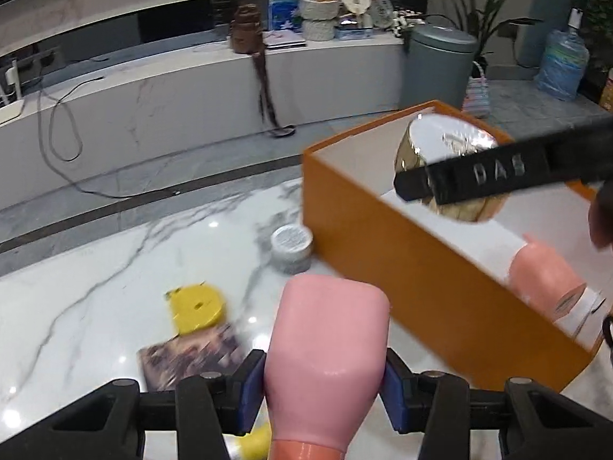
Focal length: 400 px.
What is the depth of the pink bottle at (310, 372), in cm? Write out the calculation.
Actual size ≈ 3.7 cm
Edge pixels: (265, 364), (379, 385)
Size in the image = √((379 − 265)² + (385 − 364)²) = 116 px
Distance = focal length × actual size / size in the image = 400 × 3.7 / 116 = 12.8 cm
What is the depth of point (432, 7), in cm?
153.2
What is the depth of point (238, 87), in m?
1.237
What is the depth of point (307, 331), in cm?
12.5
